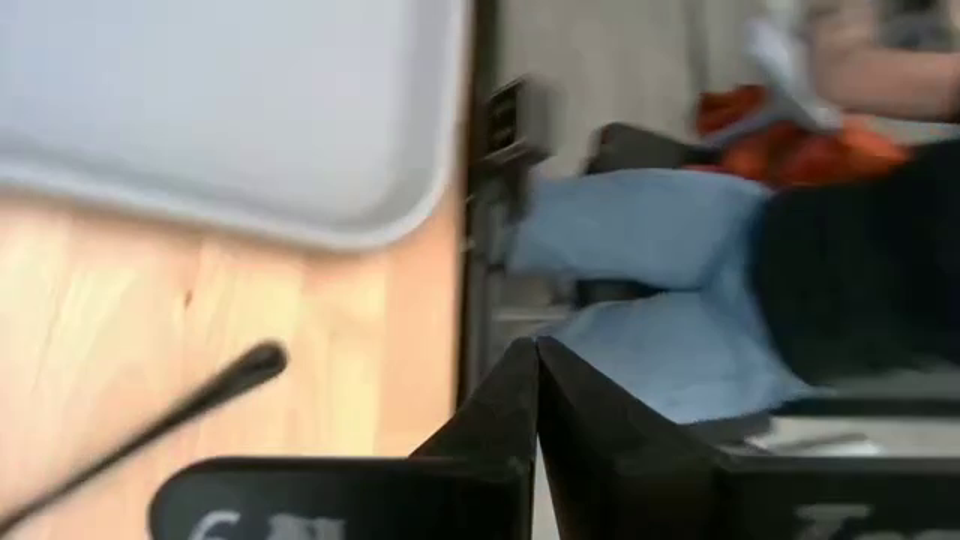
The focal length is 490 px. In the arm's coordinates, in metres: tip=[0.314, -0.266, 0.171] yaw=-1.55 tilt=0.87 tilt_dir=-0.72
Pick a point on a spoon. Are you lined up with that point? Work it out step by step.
Spoon: at (225, 387)
Spot straight below the gripper: (297, 381)
Offset right in the image: about -0.031 m
Offset up in the image: about -0.003 m
Image right, in the arm's axes = (cos(yaw), sin(yaw)) = (cos(-1.55), sin(-1.55)) = (0.021, -1.000)
Image up, in the arm's axes = (-sin(yaw), cos(yaw)) = (1.000, 0.021)
Move = offset right * image right + offset up * image up = -0.031 * (0.021, -1.000) + (-0.003) * (1.000, 0.021) = (-0.004, 0.031) m
New position = tip + move = (0.314, -0.266) + (-0.004, 0.031) = (0.310, -0.235) m
Length of the move = sqrt((-0.004)^2 + 0.031^2) = 0.031 m
Lined up (within 0.02 m)? 0.031 >= 0.02, so no
